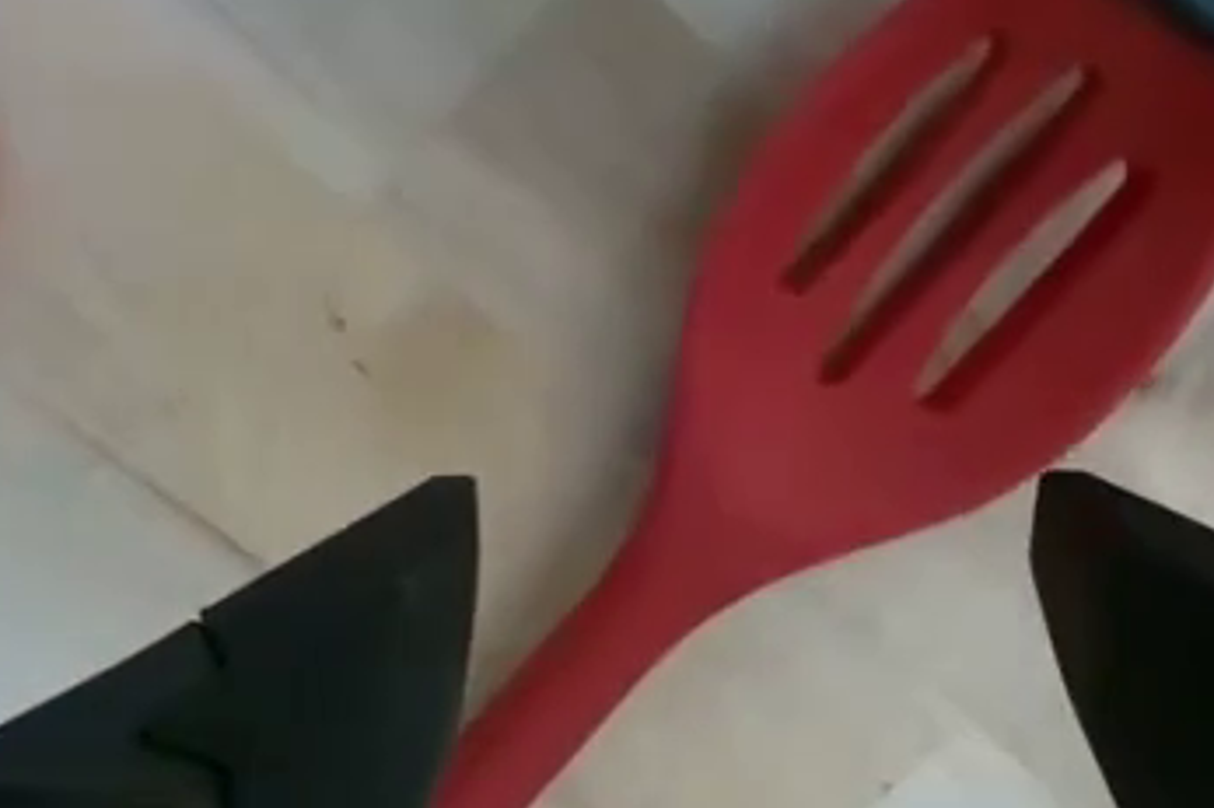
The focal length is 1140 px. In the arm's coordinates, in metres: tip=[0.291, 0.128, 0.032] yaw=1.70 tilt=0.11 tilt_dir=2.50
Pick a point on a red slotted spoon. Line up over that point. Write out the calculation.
Red slotted spoon: pixel (911, 330)
Spot straight below the gripper: (737, 409)
Gap right in the picture ≈ 0.022 m
Gap up in the picture ≈ 0.010 m
Picture right, in the arm's axes = (cos(yaw), sin(yaw)) = (cos(1.70), sin(1.70)) = (-0.129, 0.992)
Picture up, in the arm's axes = (-sin(yaw), cos(yaw)) = (-0.992, -0.129)
Move = gap right · picture right + gap up · picture up = 0.022 · (-0.129, 0.992) + 0.010 · (-0.992, -0.129) = (-0.013, 0.021) m
New position = tip + move = (0.291, 0.128) + (-0.013, 0.021) = (0.278, 0.149) m
Distance to move = √((-0.013)² + 0.021²) = 0.025 m
Lined up before the move (within 0.02 m)? 0.025 ≥ 0.02, so no
